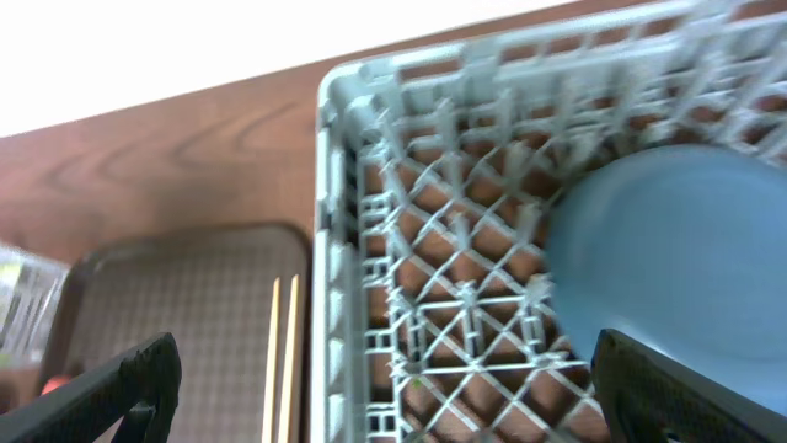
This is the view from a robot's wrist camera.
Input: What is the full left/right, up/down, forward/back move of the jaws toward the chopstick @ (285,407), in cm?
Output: left by 9.6, then down by 23.7, then forward by 18.7
